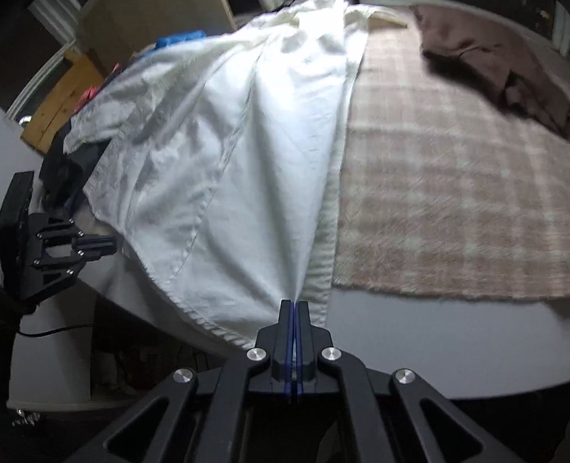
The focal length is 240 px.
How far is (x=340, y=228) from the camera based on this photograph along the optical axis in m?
0.16

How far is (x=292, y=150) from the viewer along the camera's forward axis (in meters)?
0.18

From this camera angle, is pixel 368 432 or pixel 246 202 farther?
pixel 246 202

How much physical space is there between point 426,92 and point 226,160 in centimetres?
20.0

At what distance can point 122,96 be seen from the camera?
0.34m

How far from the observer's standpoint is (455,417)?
0.04m

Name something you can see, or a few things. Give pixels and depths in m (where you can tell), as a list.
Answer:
- brown garment (499, 63)
- white garment (234, 161): 0.192 m
- pink plaid blanket (468, 179): 0.134 m
- round white table (449, 355)

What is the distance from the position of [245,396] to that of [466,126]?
0.24 m

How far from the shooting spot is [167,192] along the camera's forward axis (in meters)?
0.20

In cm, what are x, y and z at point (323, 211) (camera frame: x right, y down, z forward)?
(2.7, -1.4, 16.5)

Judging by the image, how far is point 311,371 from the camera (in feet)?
0.24

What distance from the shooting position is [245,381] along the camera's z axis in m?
0.07

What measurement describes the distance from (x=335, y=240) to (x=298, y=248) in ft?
0.09

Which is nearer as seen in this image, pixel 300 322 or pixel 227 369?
pixel 227 369

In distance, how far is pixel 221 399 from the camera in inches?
2.20

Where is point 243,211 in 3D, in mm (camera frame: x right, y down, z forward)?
(-30, -15, 174)

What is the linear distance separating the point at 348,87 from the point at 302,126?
7.3cm
